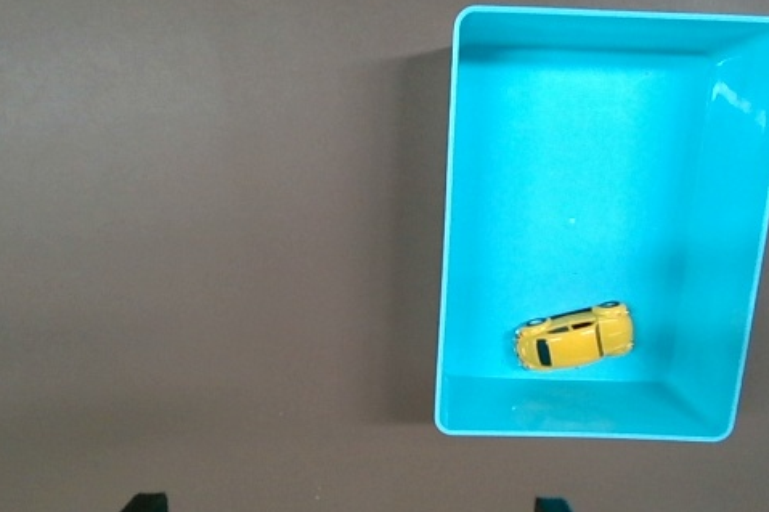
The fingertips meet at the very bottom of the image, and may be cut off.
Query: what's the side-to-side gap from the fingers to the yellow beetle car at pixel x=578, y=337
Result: right 17.3 cm
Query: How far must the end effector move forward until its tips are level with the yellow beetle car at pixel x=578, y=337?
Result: about 38.3 cm
